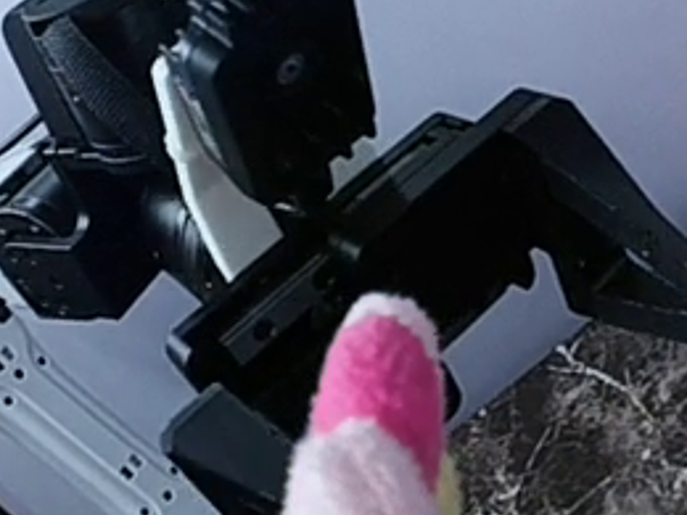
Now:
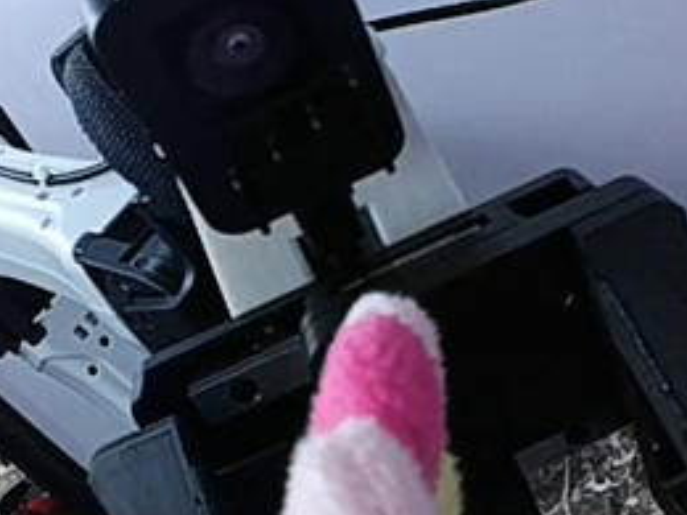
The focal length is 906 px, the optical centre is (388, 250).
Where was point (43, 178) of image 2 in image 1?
moved
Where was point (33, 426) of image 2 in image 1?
out of view
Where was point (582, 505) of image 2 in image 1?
out of view
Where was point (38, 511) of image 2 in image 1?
out of view
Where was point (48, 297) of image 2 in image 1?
out of view
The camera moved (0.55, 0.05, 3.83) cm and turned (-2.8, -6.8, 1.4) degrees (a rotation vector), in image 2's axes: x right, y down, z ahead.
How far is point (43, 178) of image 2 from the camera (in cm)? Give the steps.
Match in image 1: it moved, so can't triangulate
Depth ≈ 41.7 cm
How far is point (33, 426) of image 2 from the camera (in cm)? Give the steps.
Match in image 1: out of view, so can't triangulate
Depth ≈ 77.3 cm
